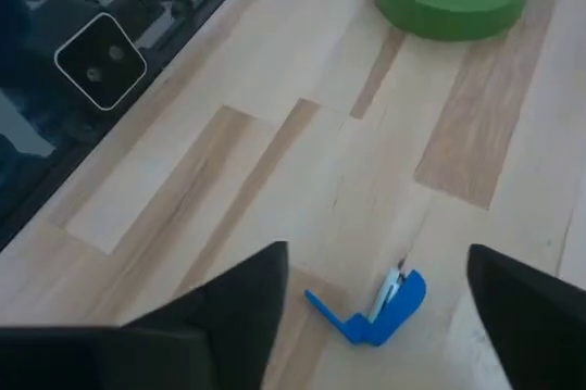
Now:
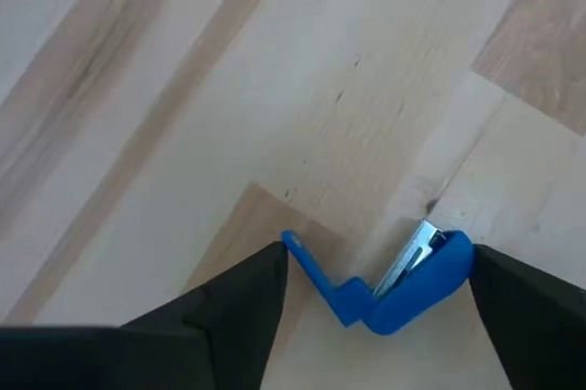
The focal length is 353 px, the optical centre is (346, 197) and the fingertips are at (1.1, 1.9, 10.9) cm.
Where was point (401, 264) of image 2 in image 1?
[382, 298]
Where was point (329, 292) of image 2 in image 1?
[341, 325]
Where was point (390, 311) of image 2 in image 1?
[380, 330]
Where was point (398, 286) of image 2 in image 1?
[382, 312]
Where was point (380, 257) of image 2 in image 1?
[372, 298]
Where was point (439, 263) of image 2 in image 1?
[407, 290]
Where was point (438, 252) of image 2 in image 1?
[402, 286]
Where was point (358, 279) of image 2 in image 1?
[359, 314]
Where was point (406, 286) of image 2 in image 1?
[386, 311]
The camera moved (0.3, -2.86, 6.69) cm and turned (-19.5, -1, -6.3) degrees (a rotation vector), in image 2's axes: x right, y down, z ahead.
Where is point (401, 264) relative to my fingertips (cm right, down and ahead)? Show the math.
Same point in image 1: (382, 298)
Lens distortion: small
Corrected for the turn = (382, 298) rotated by (19.5, 1, 6.3) degrees = (382, 179)
Parallax in y = 179 - 264 = -85 px
Pixels from centre = 179 - 197 = -18 px
Depth = (focal length · move down - pixels from centre · move ahead) / parallax = (353 · (-2.86) - (-18) · 6.69) / (-85) = (-1009.58 - (-120.42)) / (-85) = -889.16 / (-85) = 10.5 cm
Right of the camera = (x - centre x) · depth / focal length = (401 - 346) · 10.5 / 353 = 1.6 cm
Down from the camera = (y - centre y) · depth / focal length = (264 - 197) · 10.5 / 353 = 2.0 cm
Offset = (right, down, depth) - fingertips = (1.6, 2.0, 10.5) - (1.1, 1.9, 10.9) = (0.5, 0.1, -0.4) cm
If I closed now, would that point be between the fingertips? yes
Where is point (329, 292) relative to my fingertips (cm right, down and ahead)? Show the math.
Same point in image 1: (341, 325)
Lens distortion: small
Corrected for the turn = (341, 325) rotated by (19.5, 1, 6.3) degrees = (341, 199)
Parallax in y = 199 - 292 = -93 px
Pixels from centre = 199 - 197 = 2 px
Depth = (focal length · move down - pixels from centre · move ahead) / parallax = (353 · (-2.86) - 2 · 6.69) / (-93) = (-1009.58 - 13.38) / (-93) = -1022.96 / (-93) = 11.0 cm
Right of the camera = (x - centre x) · depth / focal length = (329 - 346) · 11.0 / 353 = -0.5 cm
Down from the camera = (y - centre y) · depth / focal length = (292 - 197) · 11.0 / 353 = 3.0 cm
Offset = (right, down, depth) - fingertips = (-0.5, 3.0, 11.0) - (1.1, 1.9, 10.9) = (-1.6, 1.1, 0.1) cm
If I closed now, would that point be between the fingertips? maybe
